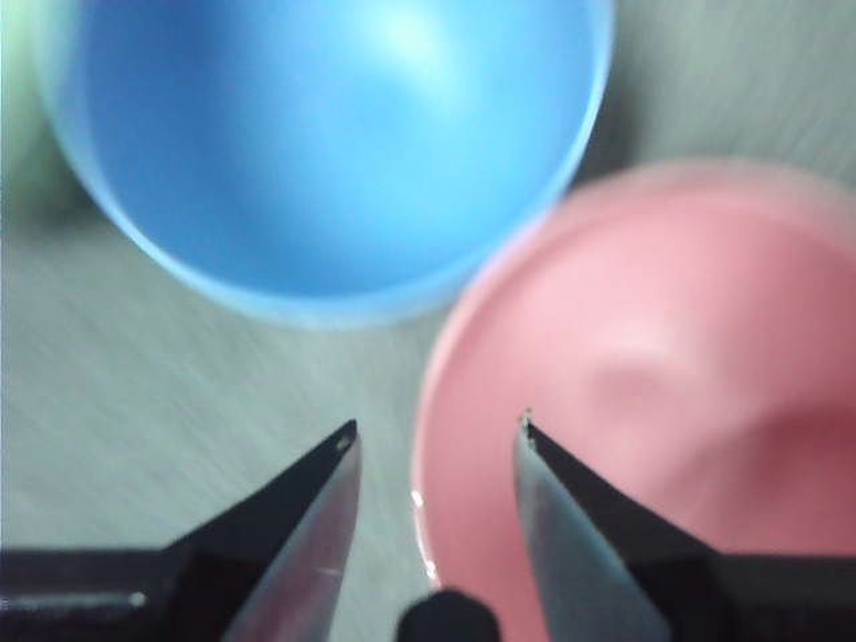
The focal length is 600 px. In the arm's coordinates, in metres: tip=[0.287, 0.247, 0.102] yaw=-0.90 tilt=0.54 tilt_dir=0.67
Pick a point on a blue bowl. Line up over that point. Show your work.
Blue bowl: at (323, 161)
Spot straight below the gripper: (436, 433)
Gap right in the picture ≈ -0.044 m
Gap up in the picture ≈ 0.099 m
Picture right, in the arm's axes = (cos(yaw), sin(yaw)) = (cos(-0.90), sin(-0.90)) = (0.622, -0.783)
Picture up, in the arm's axes = (-sin(yaw), cos(yaw)) = (0.783, 0.622)
Move = gap right × picture right + gap up × picture up = -0.044 × (0.622, -0.783) + 0.099 × (0.783, 0.622) = (0.050, 0.096) m
Goal = tip + move = (0.287, 0.247) + (0.050, 0.096) = (0.337, 0.343) m
Distance to move = √(0.050² + 0.096²) = 0.108 m
Lined up already (within 0.02 m)? 0.108 ≥ 0.02, so no
